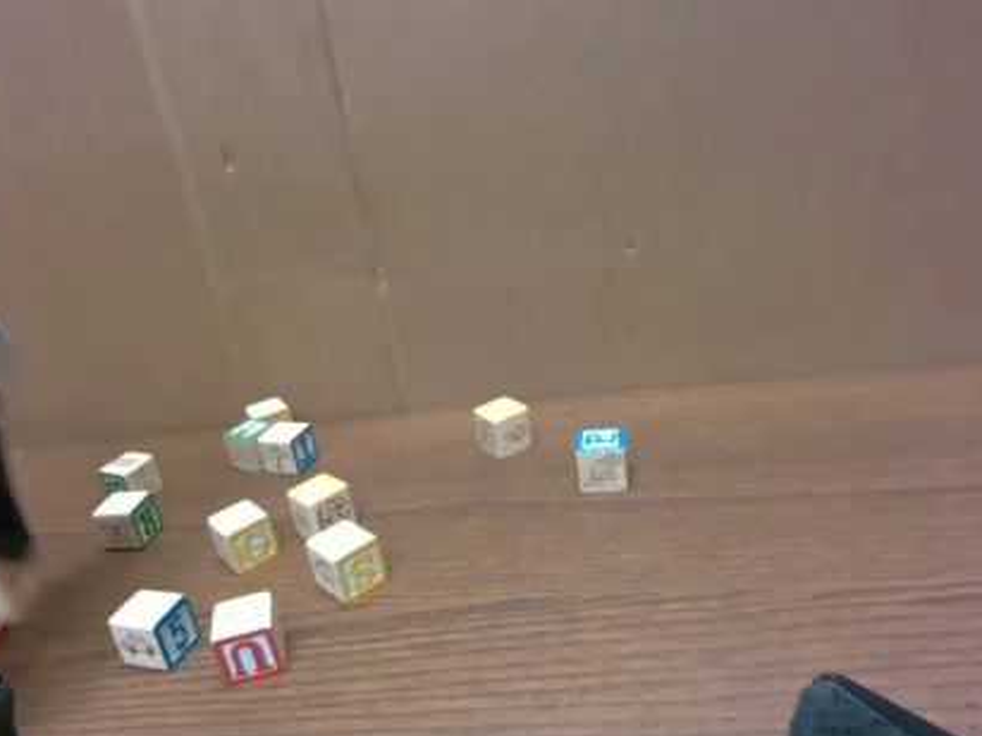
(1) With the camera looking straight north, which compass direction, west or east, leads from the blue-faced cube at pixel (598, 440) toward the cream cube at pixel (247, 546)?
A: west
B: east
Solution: A
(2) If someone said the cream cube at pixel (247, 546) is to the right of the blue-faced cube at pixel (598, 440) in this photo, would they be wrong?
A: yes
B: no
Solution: A
